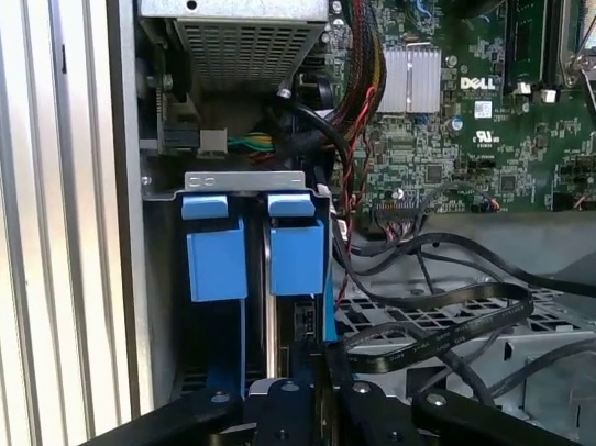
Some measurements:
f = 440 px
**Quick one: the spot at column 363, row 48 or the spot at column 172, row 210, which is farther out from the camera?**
spot at column 363, row 48

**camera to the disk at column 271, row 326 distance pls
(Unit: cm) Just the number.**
17.5

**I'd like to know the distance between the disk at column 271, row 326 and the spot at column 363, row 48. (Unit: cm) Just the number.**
15.0

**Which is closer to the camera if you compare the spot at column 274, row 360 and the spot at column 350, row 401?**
spot at column 350, row 401

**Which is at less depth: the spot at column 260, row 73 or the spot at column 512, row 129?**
spot at column 260, row 73

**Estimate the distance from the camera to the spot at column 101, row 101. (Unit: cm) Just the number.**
28.5

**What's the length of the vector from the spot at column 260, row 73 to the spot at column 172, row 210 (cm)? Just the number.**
9.5

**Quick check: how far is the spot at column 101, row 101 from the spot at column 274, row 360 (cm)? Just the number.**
21.3

